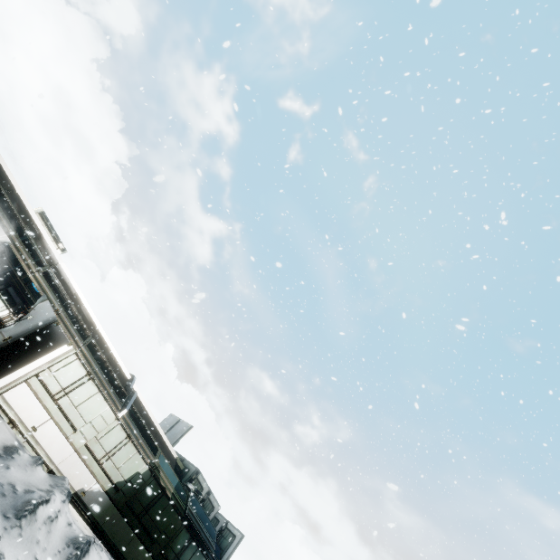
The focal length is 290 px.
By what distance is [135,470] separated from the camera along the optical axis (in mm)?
13696

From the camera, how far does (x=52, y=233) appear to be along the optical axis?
1636cm

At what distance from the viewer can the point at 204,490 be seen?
18.4 meters

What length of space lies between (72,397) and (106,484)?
4.30 m

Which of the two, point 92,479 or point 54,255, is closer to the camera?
point 92,479

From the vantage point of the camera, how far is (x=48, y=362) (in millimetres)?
11613

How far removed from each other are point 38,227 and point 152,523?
15317 millimetres

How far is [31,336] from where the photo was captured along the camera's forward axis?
11260mm

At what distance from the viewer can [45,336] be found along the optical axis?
456 inches

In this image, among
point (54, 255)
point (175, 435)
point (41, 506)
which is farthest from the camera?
point (175, 435)

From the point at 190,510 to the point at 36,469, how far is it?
8.98 m

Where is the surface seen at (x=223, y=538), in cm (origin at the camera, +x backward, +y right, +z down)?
(-1874, -363, 1663)

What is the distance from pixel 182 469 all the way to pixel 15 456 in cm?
1182

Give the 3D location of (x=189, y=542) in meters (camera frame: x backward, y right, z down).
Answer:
(-15.53, -4.84, 13.97)

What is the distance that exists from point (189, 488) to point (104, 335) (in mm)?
9748

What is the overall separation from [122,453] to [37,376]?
5172 mm

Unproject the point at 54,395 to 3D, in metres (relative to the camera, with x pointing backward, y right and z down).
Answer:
(-11.61, -9.02, 4.63)

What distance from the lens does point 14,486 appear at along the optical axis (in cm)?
806

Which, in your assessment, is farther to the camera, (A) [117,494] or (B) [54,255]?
(B) [54,255]

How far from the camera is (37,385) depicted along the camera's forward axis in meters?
11.2

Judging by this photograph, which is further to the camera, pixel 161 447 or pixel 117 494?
pixel 161 447

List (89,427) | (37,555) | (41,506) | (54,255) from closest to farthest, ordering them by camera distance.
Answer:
1. (37,555)
2. (41,506)
3. (89,427)
4. (54,255)

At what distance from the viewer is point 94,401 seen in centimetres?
1259
